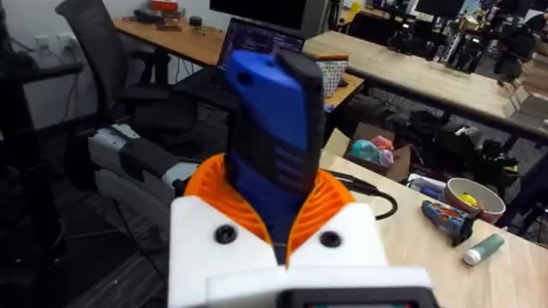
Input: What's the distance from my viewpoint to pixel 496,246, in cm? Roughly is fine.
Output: 69 cm or so.
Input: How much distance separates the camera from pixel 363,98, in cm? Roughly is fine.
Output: About 298 cm.
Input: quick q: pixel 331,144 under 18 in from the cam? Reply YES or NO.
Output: NO.
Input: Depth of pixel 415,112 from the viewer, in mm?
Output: It's roughly 2826 mm from the lens.
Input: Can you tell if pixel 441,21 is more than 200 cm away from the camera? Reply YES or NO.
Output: YES.
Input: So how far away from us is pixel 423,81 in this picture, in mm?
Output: About 2081 mm from the camera.
